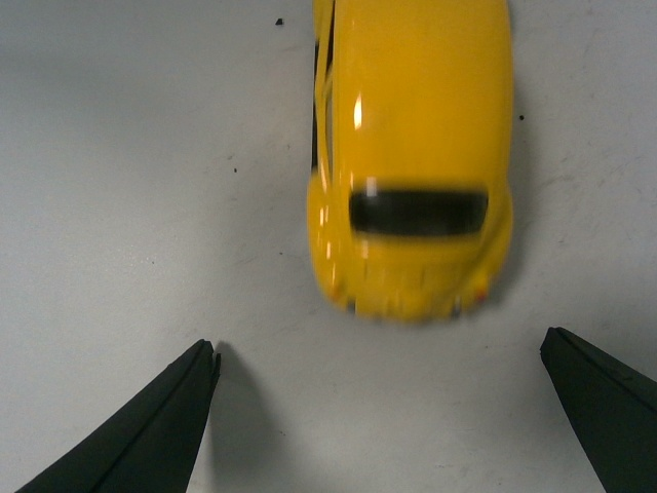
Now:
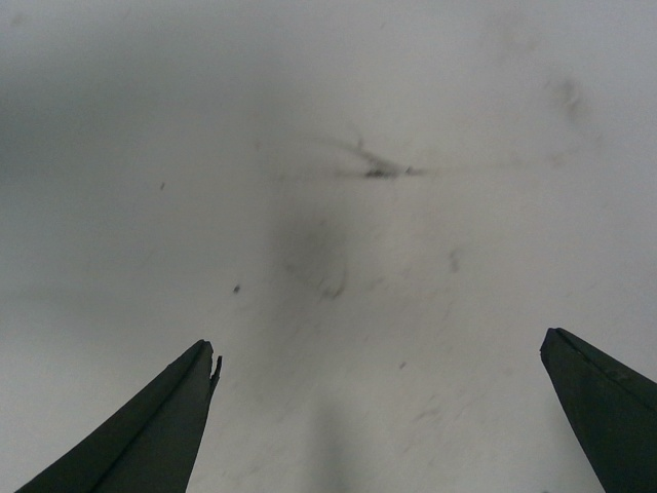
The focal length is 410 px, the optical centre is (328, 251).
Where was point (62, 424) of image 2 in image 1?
[74, 200]
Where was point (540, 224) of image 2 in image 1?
out of view
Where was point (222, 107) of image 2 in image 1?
out of view
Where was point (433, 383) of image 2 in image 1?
[558, 142]
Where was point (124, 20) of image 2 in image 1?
out of view
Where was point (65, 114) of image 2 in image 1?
out of view
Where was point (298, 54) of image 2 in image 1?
out of view
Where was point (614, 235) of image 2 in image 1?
out of view
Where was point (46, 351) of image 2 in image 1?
[41, 116]
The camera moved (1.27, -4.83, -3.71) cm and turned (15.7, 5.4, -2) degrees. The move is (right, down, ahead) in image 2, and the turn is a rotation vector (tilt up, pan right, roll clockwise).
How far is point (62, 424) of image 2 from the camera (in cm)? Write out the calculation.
In image 1: (74, 200)
Lens distortion: small
Corrected for the turn = (74, 200) rotated by (-15.7, -5.4, 2) degrees = (17, 303)
Parallax in y = 303 - 424 = -121 px
Pixels from centre = 303 - 251 = 52 px
Depth = (focal length * move down - pixels from centre * move ahead) / parallax = (410 * (-4.83) - 52 * (-3.71)) / (-121) = (-1980.3 - (-192.92)) / (-121) = -1787.38 / (-121) = 14.8 cm
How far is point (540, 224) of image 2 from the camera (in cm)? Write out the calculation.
In image 1: out of view, so can't triangulate
Depth ~ 19.6 cm
